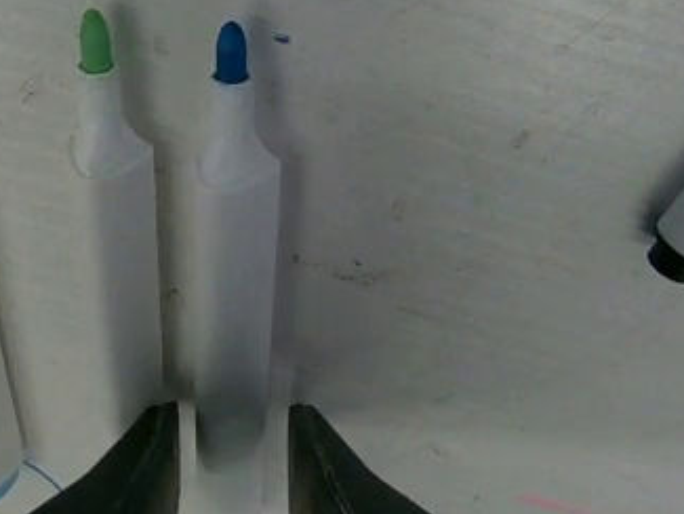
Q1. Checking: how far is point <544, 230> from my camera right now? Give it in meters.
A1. 0.124

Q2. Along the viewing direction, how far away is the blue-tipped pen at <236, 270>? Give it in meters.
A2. 0.123

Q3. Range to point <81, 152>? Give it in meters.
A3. 0.114

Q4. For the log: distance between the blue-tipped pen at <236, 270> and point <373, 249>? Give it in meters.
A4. 0.021

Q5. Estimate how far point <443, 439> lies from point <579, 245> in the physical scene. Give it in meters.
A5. 0.049

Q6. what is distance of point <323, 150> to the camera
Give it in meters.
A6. 0.117

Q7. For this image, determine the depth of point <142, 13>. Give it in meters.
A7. 0.104

